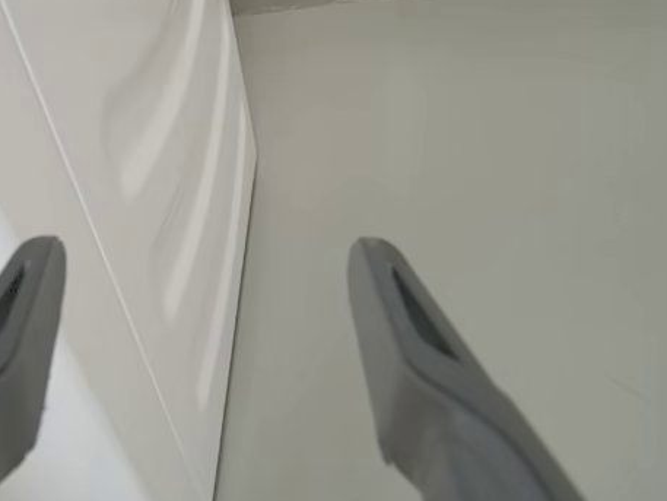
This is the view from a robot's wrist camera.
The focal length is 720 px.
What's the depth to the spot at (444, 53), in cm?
80.5 cm.
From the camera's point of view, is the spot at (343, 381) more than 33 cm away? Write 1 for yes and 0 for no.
1
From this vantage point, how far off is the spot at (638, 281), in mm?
581 mm.
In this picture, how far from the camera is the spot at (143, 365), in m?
0.338 m.
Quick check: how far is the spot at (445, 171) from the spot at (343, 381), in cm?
23.5 cm.
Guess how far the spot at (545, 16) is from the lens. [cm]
83.4 cm.
